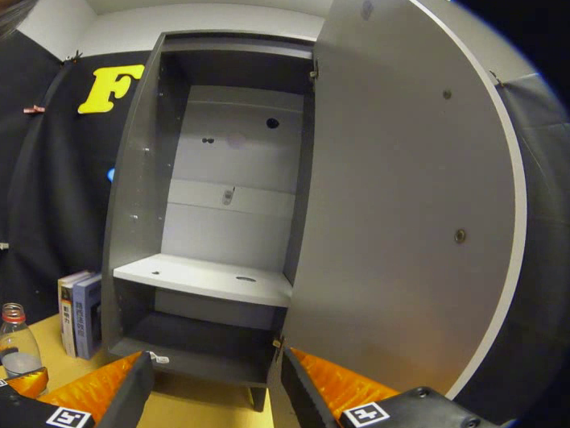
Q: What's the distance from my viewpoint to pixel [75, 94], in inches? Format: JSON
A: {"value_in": 30.2}
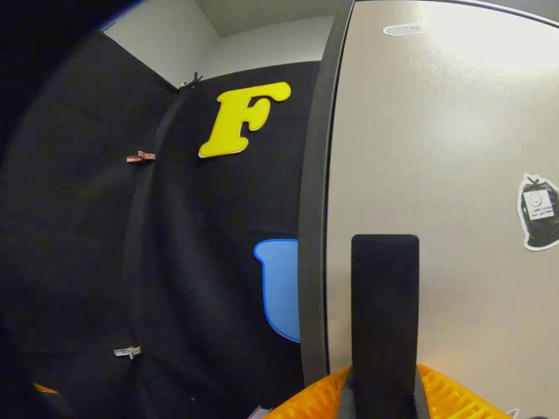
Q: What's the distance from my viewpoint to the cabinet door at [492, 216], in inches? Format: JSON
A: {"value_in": 4.3}
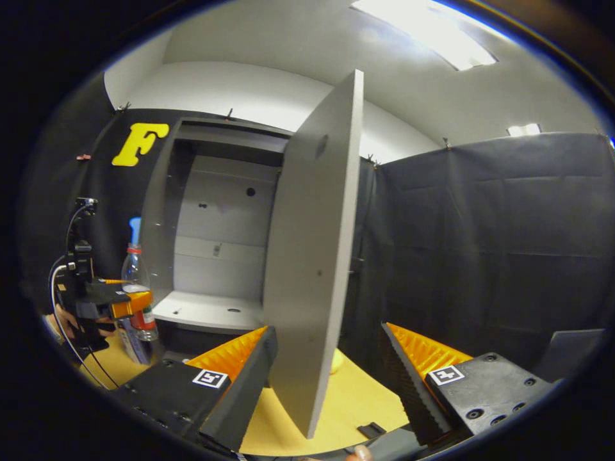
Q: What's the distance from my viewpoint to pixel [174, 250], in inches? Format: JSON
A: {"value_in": 25.9}
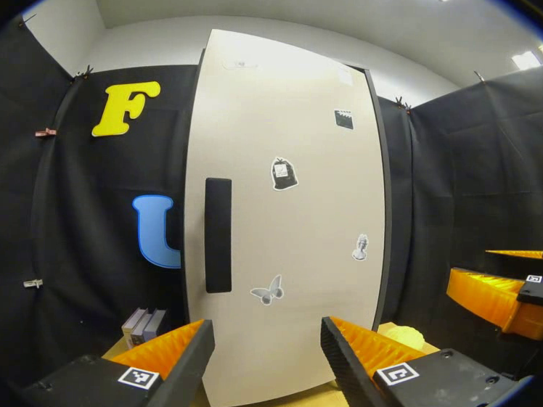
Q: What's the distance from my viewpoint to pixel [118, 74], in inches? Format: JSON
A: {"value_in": 30.6}
